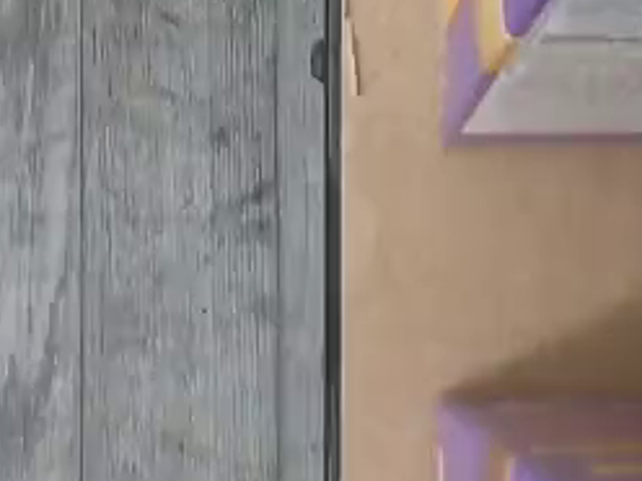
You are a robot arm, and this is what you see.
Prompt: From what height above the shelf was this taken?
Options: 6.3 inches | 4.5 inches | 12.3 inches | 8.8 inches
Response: 12.3 inches

